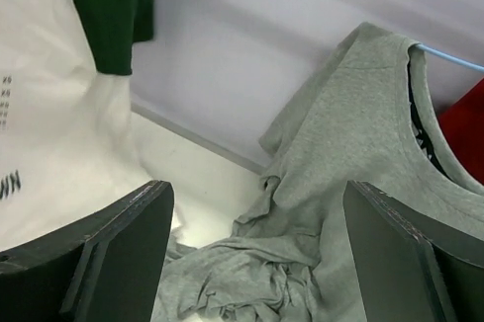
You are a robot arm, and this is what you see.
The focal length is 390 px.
<question>Is the grey t-shirt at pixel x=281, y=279 less than 300 millimetres from where the fingers end? Write 1 for yes and 0 for no.</question>
<answer>0</answer>
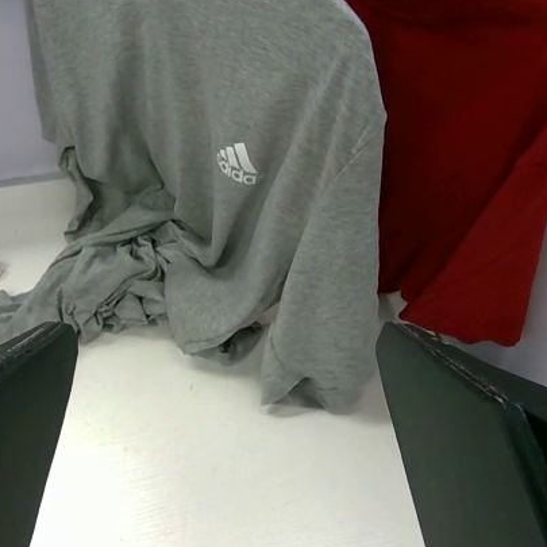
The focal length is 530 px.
<question>Is the t-shirt at pixel x=481, y=49 less than 200 millimetres from where the fingers end? Write 1 for yes and 0 for no.</question>
<answer>0</answer>
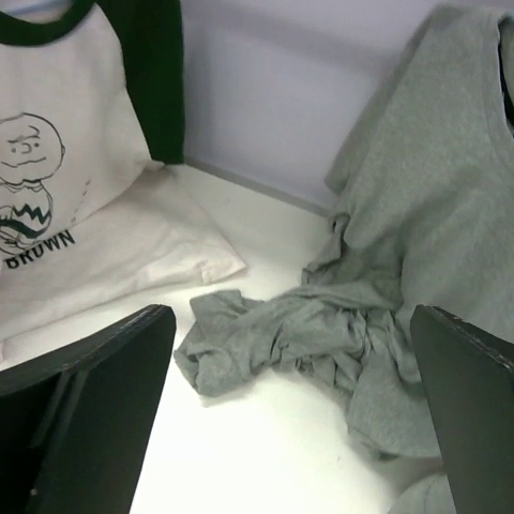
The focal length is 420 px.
<question>Is the grey t-shirt at pixel x=450, y=218 less than 440 millimetres from where the fingers end? Write 1 for yes and 0 for no.</question>
<answer>1</answer>
